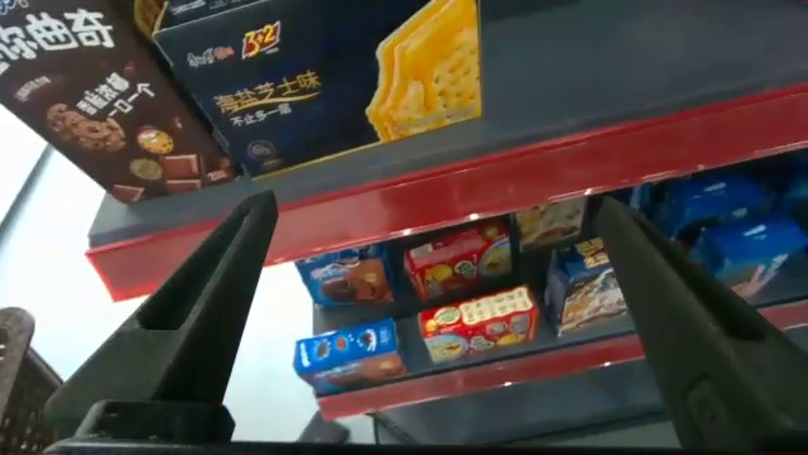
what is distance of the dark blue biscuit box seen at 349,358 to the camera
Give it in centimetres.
About 52.0 centimetres.

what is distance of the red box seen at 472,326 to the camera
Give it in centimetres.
About 52.1 centimetres.

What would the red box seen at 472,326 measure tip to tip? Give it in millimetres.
148 millimetres, roughly.

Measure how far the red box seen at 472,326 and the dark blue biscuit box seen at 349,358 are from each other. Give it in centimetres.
Looks like 16.1 centimetres.

